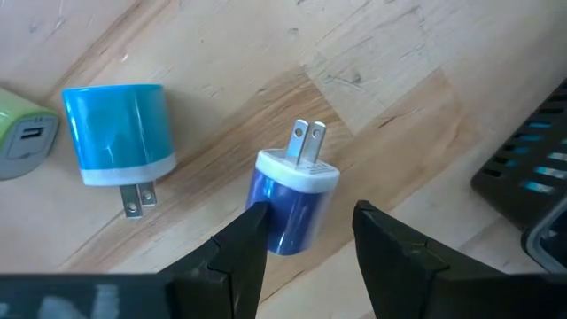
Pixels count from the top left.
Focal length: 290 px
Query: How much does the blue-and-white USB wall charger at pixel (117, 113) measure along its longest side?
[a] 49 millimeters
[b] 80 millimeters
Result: a
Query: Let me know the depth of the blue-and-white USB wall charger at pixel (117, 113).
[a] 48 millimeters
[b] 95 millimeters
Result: b
